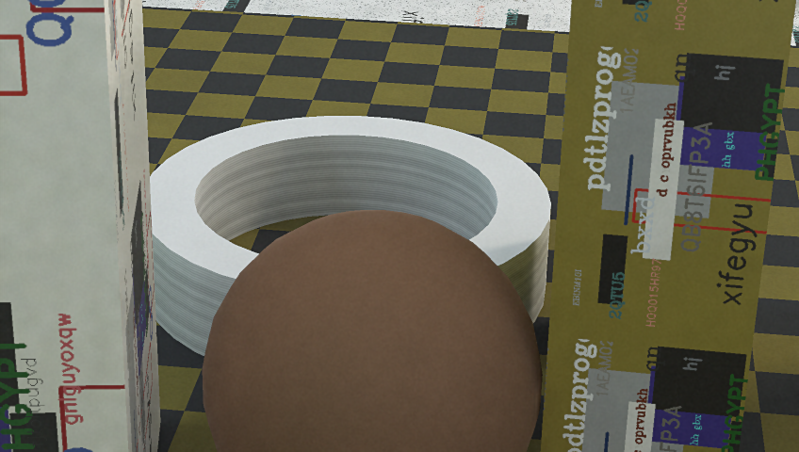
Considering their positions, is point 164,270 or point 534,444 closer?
point 534,444

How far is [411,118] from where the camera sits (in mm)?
556

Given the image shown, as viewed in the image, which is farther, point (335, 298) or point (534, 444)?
point (534, 444)

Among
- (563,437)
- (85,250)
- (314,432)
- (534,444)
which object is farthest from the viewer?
(534,444)

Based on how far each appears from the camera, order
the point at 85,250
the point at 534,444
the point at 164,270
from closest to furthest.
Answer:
the point at 85,250
the point at 534,444
the point at 164,270

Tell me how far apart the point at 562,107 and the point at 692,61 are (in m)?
0.26

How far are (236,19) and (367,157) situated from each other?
0.16 meters

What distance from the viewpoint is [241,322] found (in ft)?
1.09

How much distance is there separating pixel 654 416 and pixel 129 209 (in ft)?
0.35

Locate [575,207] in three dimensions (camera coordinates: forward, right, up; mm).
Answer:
(324, 32, 3)

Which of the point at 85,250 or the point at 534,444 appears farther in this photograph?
the point at 534,444

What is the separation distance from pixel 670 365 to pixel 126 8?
0.393ft

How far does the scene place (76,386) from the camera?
31.0cm

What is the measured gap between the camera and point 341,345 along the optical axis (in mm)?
321

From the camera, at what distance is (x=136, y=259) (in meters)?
0.34

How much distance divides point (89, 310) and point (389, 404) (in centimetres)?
5.6

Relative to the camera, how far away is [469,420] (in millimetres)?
326

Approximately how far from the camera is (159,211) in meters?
0.44

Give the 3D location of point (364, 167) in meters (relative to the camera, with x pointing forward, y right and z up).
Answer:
(0.487, -0.010, 0.016)

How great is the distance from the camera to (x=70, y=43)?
282 millimetres

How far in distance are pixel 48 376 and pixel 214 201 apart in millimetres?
162

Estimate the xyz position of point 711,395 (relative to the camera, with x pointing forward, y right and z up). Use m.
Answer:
(0.337, 0.059, -0.032)

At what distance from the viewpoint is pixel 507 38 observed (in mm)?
621
